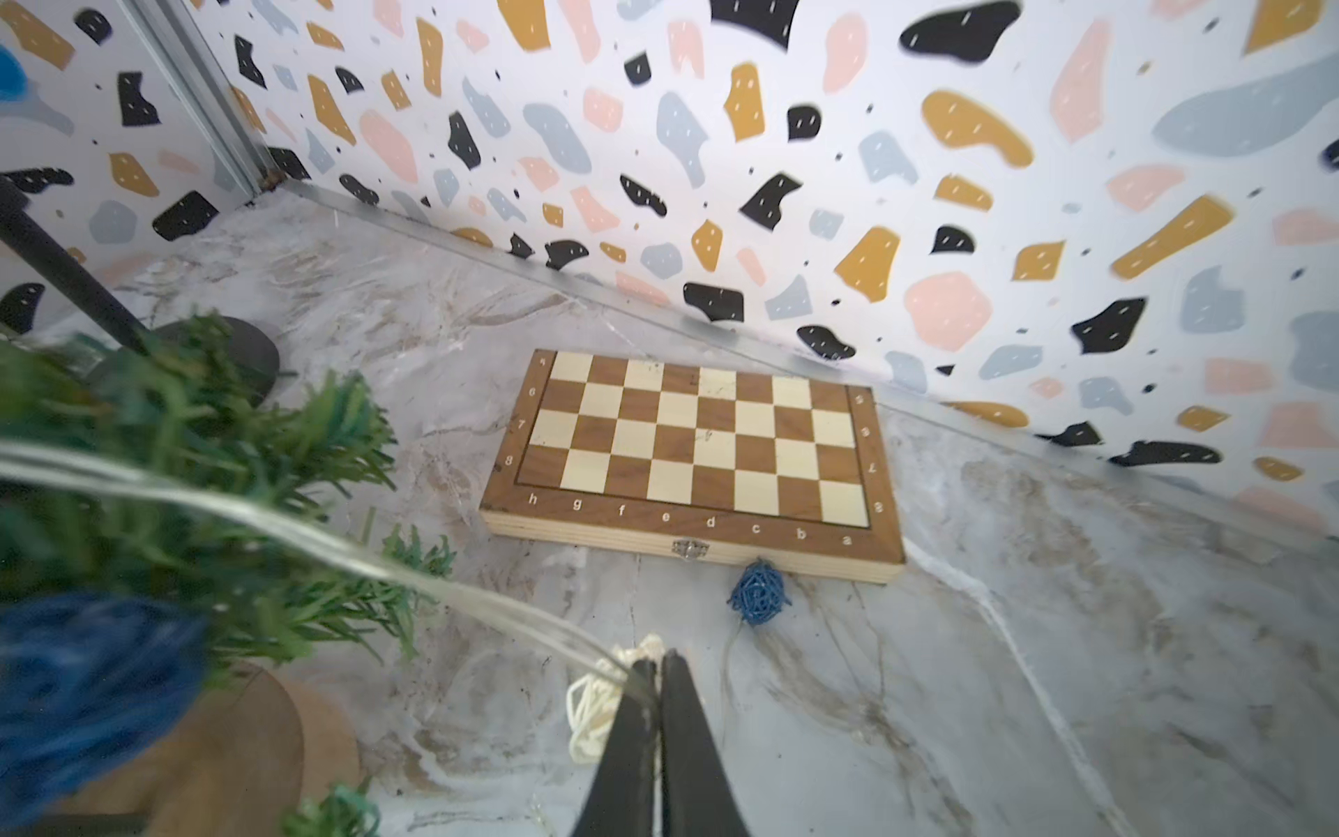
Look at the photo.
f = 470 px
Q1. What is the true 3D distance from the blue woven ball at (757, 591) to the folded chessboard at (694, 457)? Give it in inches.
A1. Close to 3.1 in.

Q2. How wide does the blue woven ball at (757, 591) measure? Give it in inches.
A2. roughly 1.3 in

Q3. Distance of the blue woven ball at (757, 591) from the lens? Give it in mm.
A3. Its depth is about 258 mm.

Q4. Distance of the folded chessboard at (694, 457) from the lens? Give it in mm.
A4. Depth: 289 mm.

